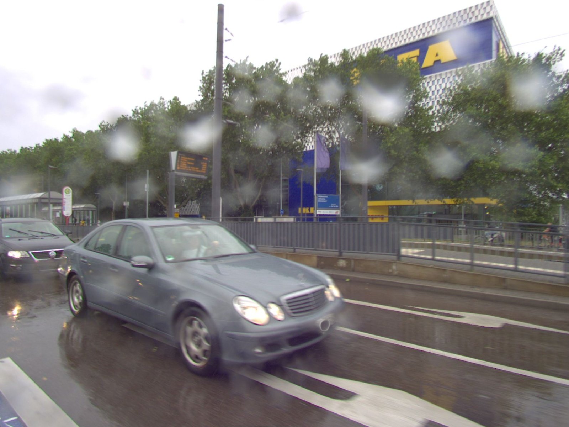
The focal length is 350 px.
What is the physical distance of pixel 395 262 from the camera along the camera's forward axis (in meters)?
7.90

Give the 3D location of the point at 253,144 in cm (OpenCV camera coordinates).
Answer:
(-315, -669, 3508)

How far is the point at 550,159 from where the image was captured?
2836 cm

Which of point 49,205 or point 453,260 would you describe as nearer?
point 453,260

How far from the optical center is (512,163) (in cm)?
2974

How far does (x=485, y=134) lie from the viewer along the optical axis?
32.5 m

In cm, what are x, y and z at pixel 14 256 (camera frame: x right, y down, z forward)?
(-603, 94, 757)

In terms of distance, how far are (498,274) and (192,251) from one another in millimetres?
5473

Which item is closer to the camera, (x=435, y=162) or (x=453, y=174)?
(x=453, y=174)

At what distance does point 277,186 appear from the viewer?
48174 millimetres

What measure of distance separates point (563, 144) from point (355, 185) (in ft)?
67.7

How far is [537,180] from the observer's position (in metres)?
30.4

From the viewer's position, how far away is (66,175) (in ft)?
197

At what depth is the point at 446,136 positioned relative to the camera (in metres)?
38.0

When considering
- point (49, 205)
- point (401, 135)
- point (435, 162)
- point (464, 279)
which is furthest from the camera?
point (435, 162)

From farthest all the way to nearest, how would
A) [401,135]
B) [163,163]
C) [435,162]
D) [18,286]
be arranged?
[163,163] → [435,162] → [401,135] → [18,286]

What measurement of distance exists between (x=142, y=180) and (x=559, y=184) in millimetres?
51837

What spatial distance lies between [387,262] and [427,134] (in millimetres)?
35825

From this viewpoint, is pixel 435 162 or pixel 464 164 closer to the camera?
pixel 464 164

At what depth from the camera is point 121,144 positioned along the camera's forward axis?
57.5 meters

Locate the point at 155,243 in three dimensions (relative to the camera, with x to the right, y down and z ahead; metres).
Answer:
(-1.49, 0.34, 4.03)

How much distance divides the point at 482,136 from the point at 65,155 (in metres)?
68.8

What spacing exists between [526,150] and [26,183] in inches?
3271
